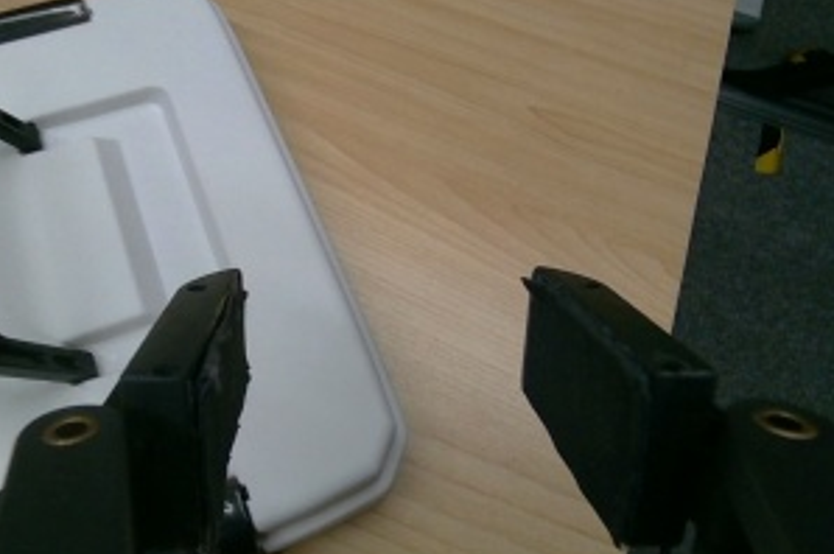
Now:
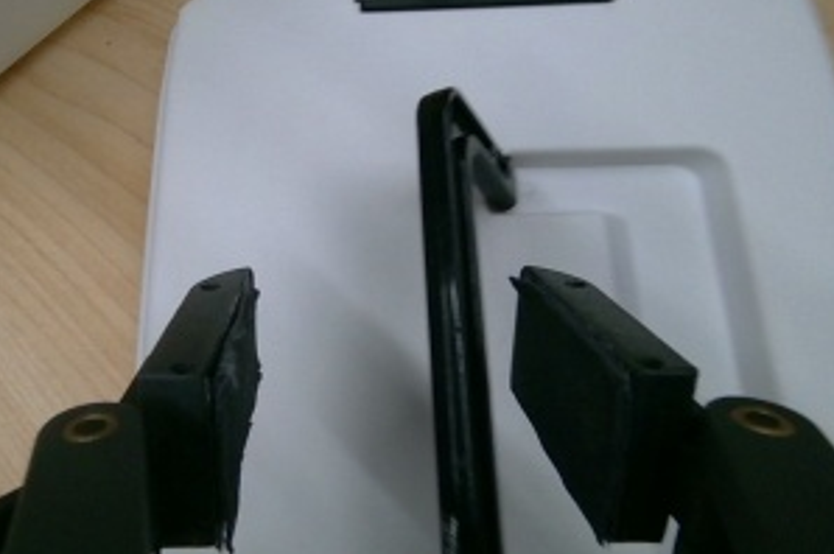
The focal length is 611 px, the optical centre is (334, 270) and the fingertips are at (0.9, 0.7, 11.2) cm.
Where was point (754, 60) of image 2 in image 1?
[178, 33]
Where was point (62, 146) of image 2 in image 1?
out of view
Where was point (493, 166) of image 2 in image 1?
[0, 121]
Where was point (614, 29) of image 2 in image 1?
[90, 36]
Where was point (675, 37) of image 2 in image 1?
[129, 32]
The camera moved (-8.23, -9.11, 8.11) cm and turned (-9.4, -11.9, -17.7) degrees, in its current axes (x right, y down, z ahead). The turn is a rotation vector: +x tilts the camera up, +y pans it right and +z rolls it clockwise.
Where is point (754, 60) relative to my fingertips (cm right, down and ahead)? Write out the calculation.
In image 1: (178, 33)
Lens distortion: small
Corrected for the turn = (178, 33) rotated by (9.4, 11.9, 17.7) degrees = (399, -104)
Disparity in x = 399 - 754 = -355 px
Pixels from centre = 399 - 334 = 65 px
Depth = (focal length · move right - pixels from centre · move ahead) / disparity = (611 · (-8.23) - 65 · 8.11) / (-355) = (-5028.53 - 527.15) / (-355) = -5555.68 / (-355) = 15.6 cm
Right of the camera = (x - centre x) · depth / focal length = (754 - 334) · 15.6 / 611 = 10.7 cm
Down from the camera = (y - centre y) · depth / focal length = (60 - 270) · 15.6 / 611 = -5.4 cm
From the fingertips = (right, down, depth) - fingertips = (10.7, -5.4, 15.6) - (0.9, 0.7, 11.2) = (9.8, -6.1, 4.4) cm
Is that point where the fingertips would close? no
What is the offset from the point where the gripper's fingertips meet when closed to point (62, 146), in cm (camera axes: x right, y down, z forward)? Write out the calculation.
In image 1: out of view, so can't triangulate
Depth ≈ 18.4 cm
Right of the camera = (x - centre x) · depth / focal length = (62 - 334) · 18.4 / 611 = -8.2 cm
Down from the camera = (y - centre y) · depth / focal length = (146 - 270) · 18.4 / 611 = -3.7 cm
From the fingertips = (right, down, depth) - fingertips = (-8.2, -3.7, 18.4) - (0.9, 0.7, 11.2) = (-9.1, -4.4, 7.2) cm
Is that point where the fingertips would close? no
